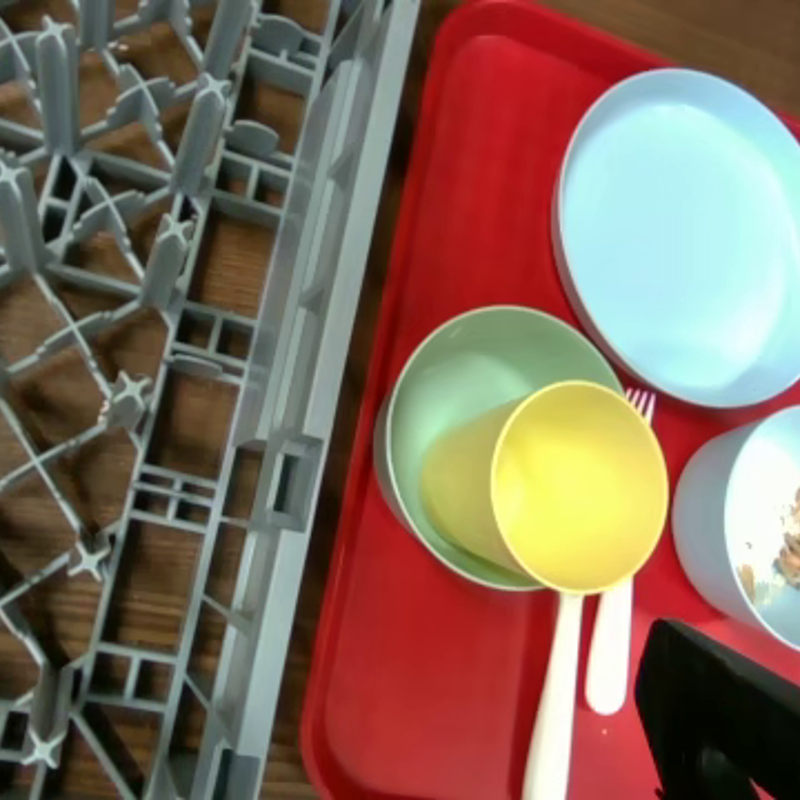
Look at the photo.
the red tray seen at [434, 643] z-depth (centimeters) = 33
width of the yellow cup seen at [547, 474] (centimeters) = 8
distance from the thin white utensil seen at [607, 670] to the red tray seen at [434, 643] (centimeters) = 9
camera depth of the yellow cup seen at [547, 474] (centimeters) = 32
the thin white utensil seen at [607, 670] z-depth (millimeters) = 346
